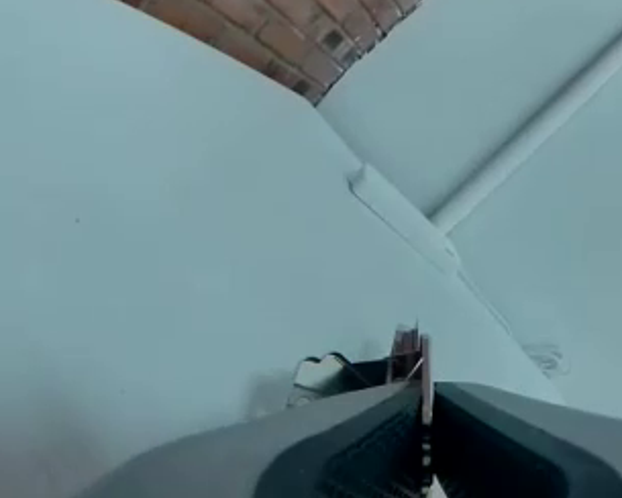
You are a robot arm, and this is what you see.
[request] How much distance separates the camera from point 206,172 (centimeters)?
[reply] 23.1 cm
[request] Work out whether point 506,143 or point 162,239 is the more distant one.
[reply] point 506,143
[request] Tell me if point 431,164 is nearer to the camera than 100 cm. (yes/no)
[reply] yes
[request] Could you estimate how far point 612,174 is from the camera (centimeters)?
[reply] 34.1 cm
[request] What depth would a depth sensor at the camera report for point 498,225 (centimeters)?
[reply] 46.9 cm
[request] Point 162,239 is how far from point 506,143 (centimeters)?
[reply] 52.3 cm
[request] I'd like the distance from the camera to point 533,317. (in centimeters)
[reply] 44.0 cm
